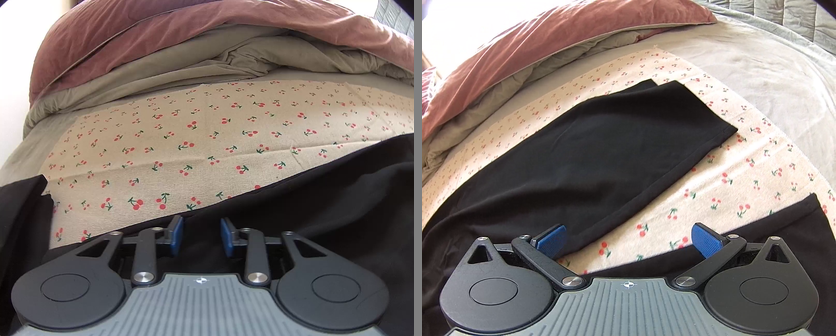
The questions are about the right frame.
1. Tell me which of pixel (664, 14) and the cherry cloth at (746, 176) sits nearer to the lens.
the cherry cloth at (746, 176)
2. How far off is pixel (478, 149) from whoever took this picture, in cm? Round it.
36 cm.
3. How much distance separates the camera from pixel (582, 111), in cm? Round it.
It's about 31 cm away.
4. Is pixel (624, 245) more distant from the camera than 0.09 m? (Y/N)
Y
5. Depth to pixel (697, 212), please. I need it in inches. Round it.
Maybe 8 in.
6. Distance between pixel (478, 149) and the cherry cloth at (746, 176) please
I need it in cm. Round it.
Roughly 54 cm in a straight line.
